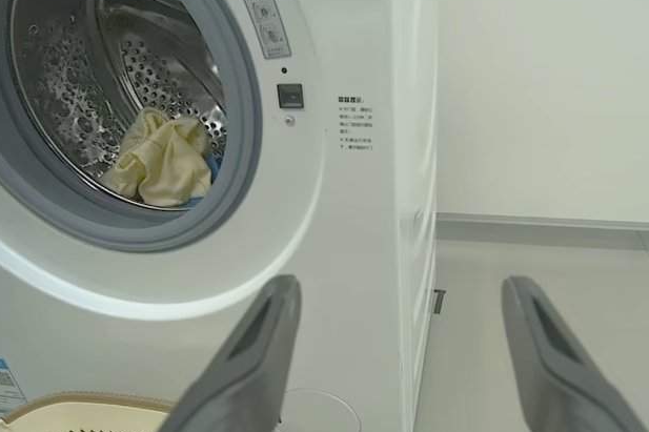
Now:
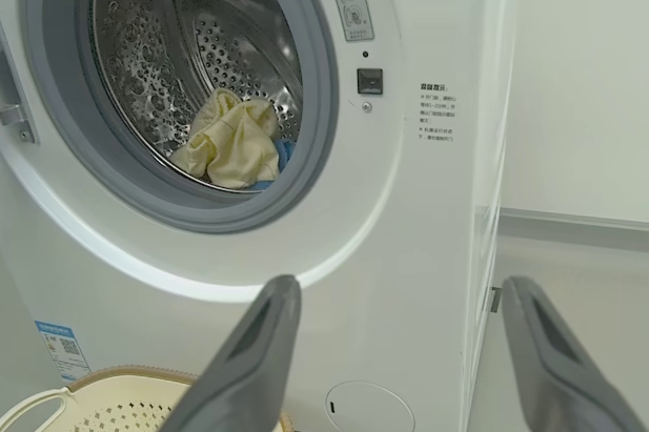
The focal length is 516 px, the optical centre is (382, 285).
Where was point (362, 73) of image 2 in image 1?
[282, 88]
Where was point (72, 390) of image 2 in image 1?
[7, 421]
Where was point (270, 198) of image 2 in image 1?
[201, 213]
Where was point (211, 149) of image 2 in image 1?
[141, 169]
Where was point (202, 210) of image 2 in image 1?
[134, 230]
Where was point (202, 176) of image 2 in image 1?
[133, 195]
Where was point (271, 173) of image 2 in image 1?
[204, 190]
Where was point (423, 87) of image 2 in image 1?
[341, 100]
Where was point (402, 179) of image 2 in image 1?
[328, 188]
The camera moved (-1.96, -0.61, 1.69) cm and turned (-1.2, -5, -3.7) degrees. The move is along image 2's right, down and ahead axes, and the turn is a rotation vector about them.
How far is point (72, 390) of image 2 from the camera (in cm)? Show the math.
Match in image 1: (7, 421)
Lens distortion: small
Corrected for the turn = (7, 421) rotated by (1.2, 5, 3.7) degrees = (66, 381)
Disparity in y = 381 - 390 = -9 px, too small to triangulate
Depth ≈ 57.9 cm
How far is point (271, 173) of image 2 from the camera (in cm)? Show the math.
Match in image 1: (204, 190)
Lens distortion: small
Corrected for the turn = (204, 190) rotated by (1.2, 5, 3.7) degrees = (259, 172)
Disparity in x = 259 - 271 = -12 px
Pixels from centre = 259 - 382 = -123 px
Depth = (focal length * move right - pixels from centre * move ahead) / disparity = (516 * (-1.96) - (-123) * 1.69) / (-12) = (-1011.36 - (-207.87)) / (-12) = -803.49 / (-12) = 67.0 cm
